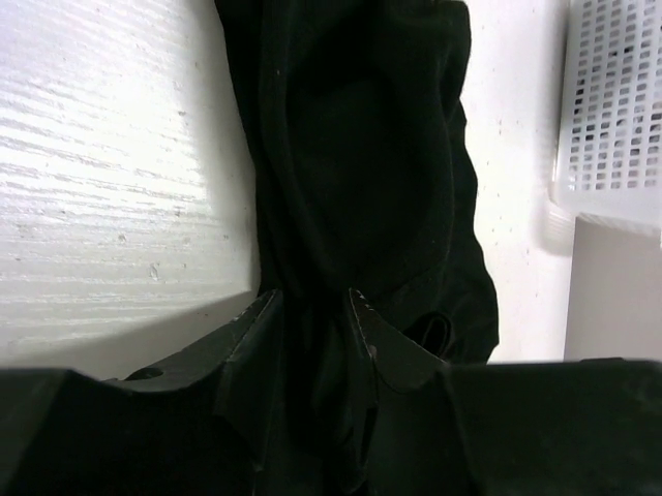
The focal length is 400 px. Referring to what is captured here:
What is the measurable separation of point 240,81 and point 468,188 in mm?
188

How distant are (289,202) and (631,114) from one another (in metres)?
0.411

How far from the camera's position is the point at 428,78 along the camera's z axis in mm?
191

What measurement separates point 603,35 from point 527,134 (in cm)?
15.8

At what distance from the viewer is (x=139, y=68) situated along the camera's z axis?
4.36 inches

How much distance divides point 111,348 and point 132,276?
2.1 cm

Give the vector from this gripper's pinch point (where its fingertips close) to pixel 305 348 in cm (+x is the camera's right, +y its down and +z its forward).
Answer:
(-0.2, 2.2, 1.5)

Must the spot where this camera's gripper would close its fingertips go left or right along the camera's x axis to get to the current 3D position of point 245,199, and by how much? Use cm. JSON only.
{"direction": "left", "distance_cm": 2.2}

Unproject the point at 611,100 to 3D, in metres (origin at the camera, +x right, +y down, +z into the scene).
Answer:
(0.293, -0.155, 0.404)

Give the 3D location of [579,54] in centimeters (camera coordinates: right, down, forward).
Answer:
(27.9, -21.7, 43.4)

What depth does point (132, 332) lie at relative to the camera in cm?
11.5

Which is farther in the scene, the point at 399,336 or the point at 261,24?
the point at 261,24

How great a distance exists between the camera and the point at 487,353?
1.043 ft

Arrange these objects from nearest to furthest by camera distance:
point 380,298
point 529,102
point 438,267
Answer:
point 380,298 < point 438,267 < point 529,102

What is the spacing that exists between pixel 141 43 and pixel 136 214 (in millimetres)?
47

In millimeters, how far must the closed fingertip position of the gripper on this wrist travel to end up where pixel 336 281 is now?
20

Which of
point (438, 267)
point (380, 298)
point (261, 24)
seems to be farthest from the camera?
point (438, 267)

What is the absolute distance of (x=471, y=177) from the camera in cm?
27.6

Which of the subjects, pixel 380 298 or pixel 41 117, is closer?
pixel 41 117

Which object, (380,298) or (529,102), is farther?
(529,102)

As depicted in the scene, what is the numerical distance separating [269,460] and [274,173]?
11.0 cm

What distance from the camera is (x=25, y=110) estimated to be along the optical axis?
93 mm

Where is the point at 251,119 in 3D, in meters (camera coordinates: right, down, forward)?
(-0.025, -0.046, 0.138)

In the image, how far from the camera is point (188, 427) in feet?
0.183

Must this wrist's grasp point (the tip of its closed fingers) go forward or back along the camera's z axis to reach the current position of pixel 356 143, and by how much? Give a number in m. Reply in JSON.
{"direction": "forward", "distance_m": 0.028}

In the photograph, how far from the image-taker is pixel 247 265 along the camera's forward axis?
14.4 centimetres

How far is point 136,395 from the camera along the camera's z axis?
0.042 meters
